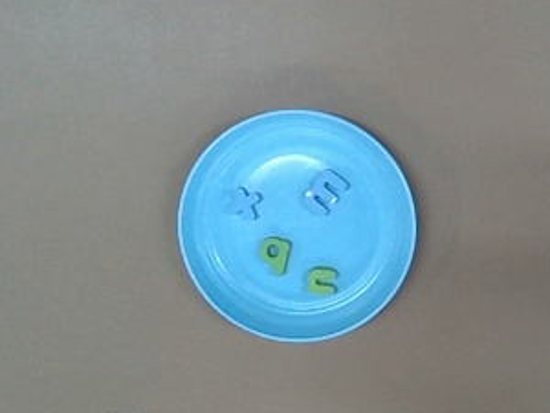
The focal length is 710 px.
Given 1m, is point column 321, row 329 nearer the camera than that?
Yes

What's the distance to point column 233, row 364 from the camera position in m? Roughly is fine. Number only.
0.66

dist point column 345, row 283 to point column 321, row 329 in m? Roughly is fine. Number only.
0.04

What is the distance between the camera and point column 209, row 28 in m? Roughly is fine. Number only.
0.61

What's the distance to point column 362, row 167 from the camera position in m? Roughly is fine. Number only.
0.61

Point column 488, row 8 is how far from the camera in m? Roughly is fine. Number only.
0.57

